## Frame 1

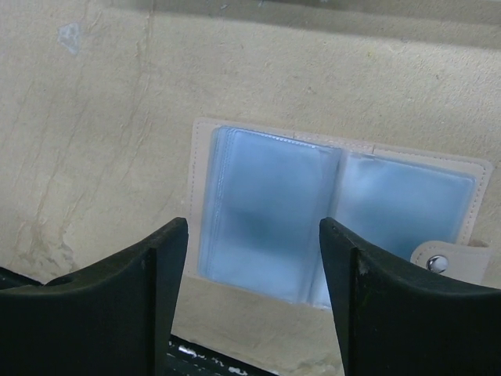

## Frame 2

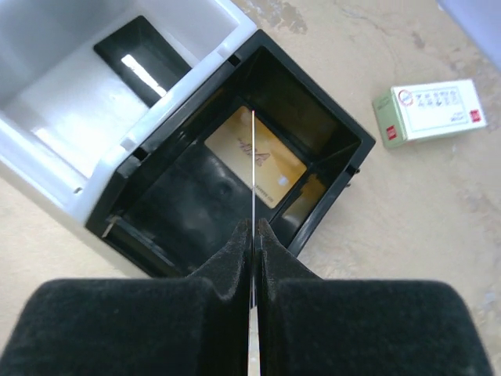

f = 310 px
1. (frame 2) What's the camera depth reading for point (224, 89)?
~8.6 in
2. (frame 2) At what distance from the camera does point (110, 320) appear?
~1.2 in
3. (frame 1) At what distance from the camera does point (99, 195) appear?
~8.1 in
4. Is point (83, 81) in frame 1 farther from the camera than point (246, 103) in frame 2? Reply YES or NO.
NO
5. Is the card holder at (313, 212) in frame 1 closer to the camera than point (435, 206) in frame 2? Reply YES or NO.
YES
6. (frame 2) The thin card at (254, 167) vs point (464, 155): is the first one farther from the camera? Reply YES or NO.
NO
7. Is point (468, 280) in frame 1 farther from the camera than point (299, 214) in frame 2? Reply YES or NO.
NO
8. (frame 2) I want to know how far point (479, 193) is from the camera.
~14.1 in
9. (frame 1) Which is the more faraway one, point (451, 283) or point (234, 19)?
Point (234, 19)
